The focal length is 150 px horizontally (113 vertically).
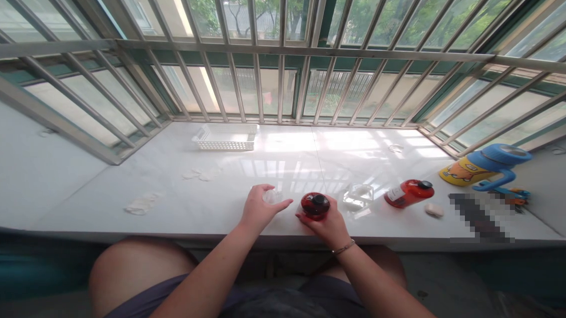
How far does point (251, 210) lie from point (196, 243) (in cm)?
37.0

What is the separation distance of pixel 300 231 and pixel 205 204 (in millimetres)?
306

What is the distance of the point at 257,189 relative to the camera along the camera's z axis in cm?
42.5

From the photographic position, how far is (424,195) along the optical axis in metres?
0.426

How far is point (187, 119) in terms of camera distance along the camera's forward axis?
836 millimetres

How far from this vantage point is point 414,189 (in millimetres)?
425

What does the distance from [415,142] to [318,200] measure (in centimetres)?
77.3

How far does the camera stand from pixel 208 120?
0.840 meters

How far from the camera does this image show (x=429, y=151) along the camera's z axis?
75.9 centimetres

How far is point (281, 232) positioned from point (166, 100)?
3.188 ft

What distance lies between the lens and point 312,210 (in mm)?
392

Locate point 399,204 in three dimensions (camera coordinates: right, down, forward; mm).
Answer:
(374, 192, 506)

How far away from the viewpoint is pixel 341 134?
2.624ft

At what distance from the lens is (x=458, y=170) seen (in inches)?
21.28

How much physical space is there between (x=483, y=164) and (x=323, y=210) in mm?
550

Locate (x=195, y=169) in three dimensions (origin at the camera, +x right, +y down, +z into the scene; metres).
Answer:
(-0.330, 0.049, 0.594)

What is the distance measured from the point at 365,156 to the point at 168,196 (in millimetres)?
766

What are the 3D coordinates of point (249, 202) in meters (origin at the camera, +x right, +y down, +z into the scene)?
(-0.084, 0.145, 0.404)
